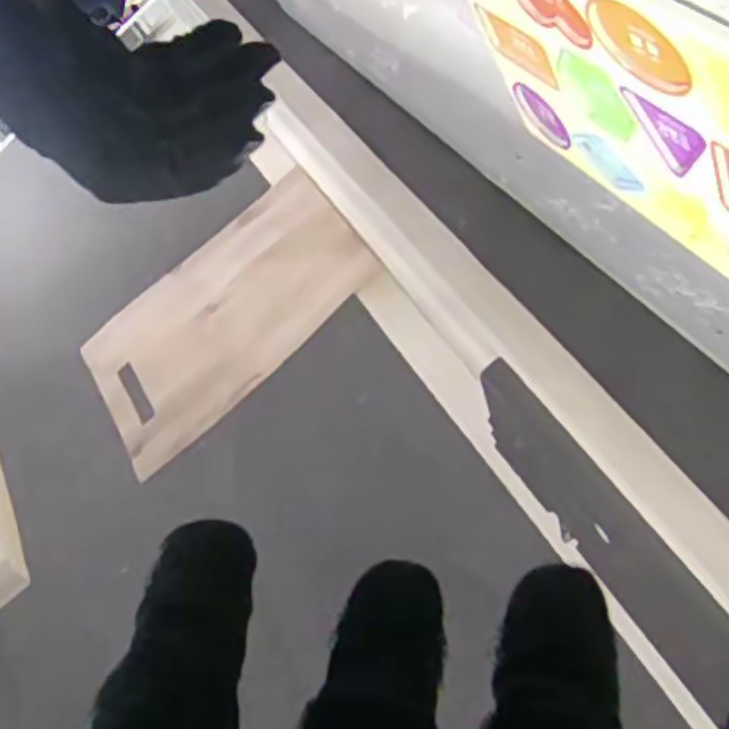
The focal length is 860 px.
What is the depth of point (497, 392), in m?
0.656
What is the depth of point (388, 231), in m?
0.769
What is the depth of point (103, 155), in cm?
30.8
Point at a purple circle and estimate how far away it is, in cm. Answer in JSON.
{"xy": [538, 111], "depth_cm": 44.6}
